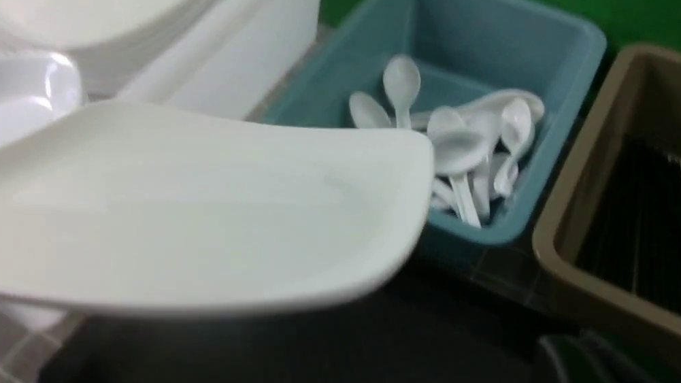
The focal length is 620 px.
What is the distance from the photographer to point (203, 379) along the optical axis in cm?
47.1

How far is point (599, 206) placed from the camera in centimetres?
58.1

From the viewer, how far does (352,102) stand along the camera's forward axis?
61.9 centimetres

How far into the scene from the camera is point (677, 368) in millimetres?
440

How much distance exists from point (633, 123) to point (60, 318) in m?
0.567

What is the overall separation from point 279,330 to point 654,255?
0.336 m

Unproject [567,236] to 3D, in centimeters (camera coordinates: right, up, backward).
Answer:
(19.1, -3.8, -51.6)

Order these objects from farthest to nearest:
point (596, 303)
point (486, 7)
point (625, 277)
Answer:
point (486, 7) → point (625, 277) → point (596, 303)

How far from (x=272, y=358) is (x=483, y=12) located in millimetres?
413

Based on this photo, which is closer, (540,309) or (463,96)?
(540,309)

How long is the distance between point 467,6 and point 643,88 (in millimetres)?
194

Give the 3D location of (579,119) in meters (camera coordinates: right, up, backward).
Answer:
(0.247, 0.074, -0.639)

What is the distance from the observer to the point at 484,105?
0.642m

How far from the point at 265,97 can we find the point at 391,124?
0.440ft

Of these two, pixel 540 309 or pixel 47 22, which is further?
pixel 47 22

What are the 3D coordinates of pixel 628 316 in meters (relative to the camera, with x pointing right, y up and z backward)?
(0.198, -0.086, -0.418)

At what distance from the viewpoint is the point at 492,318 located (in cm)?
50.7

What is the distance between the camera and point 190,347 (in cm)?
48.9

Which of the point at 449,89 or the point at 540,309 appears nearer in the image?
the point at 540,309

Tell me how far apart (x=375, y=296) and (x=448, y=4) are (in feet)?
1.089

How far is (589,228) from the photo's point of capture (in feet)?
1.846

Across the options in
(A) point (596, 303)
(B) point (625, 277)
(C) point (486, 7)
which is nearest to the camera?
(A) point (596, 303)

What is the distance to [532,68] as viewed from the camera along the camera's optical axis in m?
0.655
